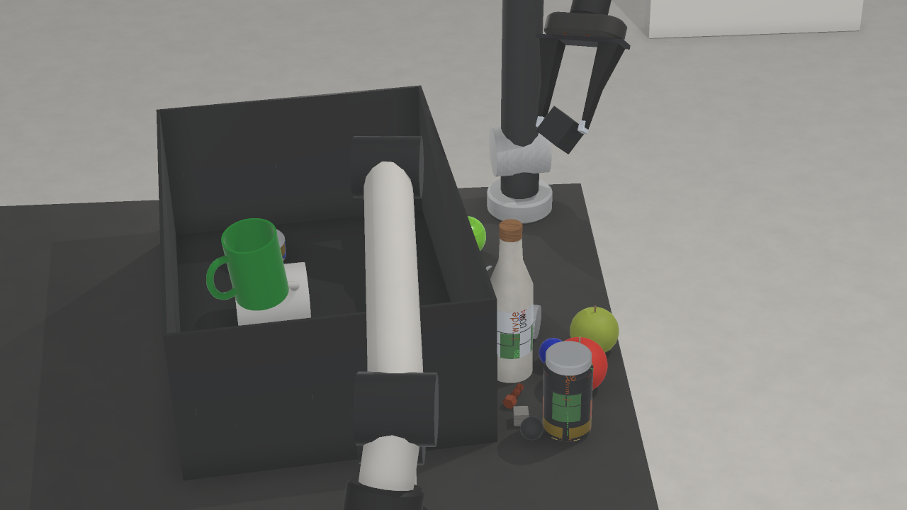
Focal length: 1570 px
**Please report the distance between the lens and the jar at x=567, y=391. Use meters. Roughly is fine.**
2.0

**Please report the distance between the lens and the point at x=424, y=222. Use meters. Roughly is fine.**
2.5

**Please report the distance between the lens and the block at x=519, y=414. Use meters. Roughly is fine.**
2.0

